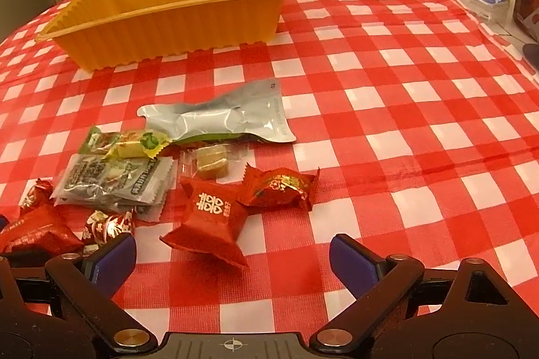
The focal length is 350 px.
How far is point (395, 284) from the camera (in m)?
0.075
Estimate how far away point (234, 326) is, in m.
0.163
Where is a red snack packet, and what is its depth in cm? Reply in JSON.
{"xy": [283, 186], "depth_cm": 19.9}
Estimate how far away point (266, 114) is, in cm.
25.6
